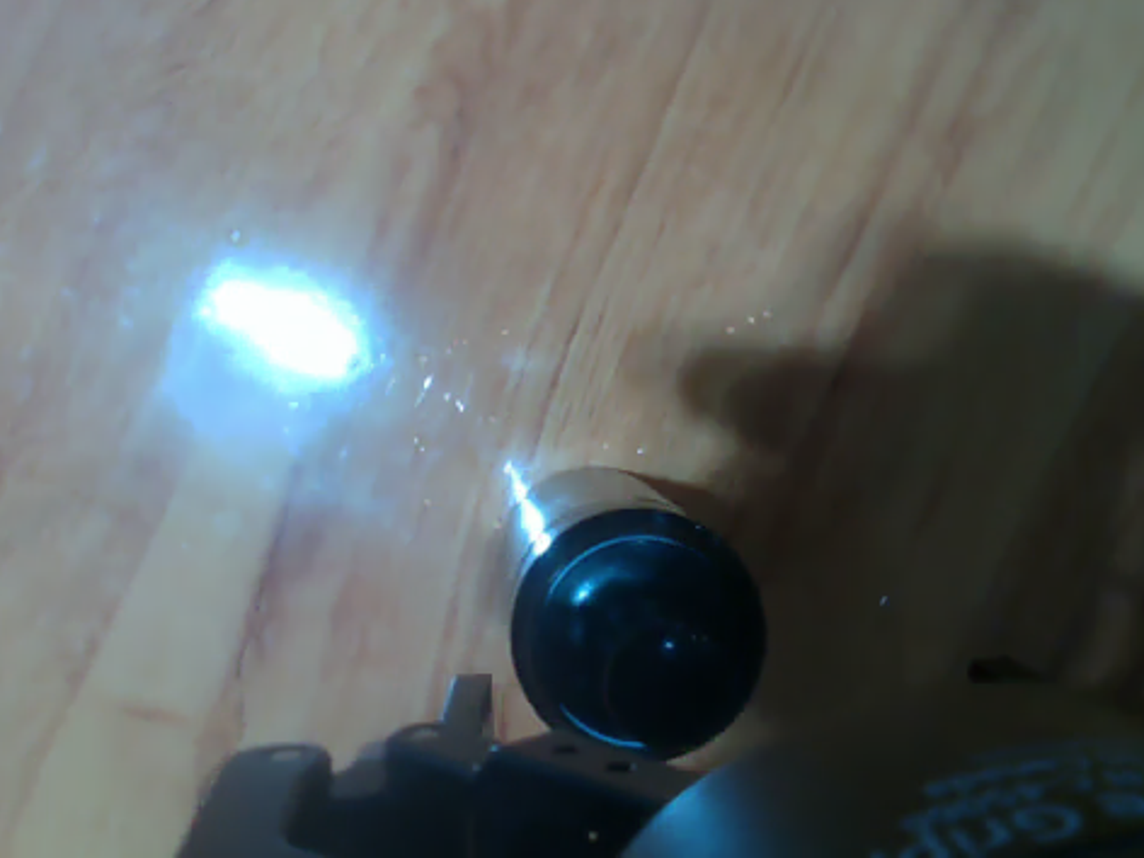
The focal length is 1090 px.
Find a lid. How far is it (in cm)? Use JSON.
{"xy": [641, 628], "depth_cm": 23.6}
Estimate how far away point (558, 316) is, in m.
0.379
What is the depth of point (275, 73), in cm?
36.8
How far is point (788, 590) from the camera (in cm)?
39.1
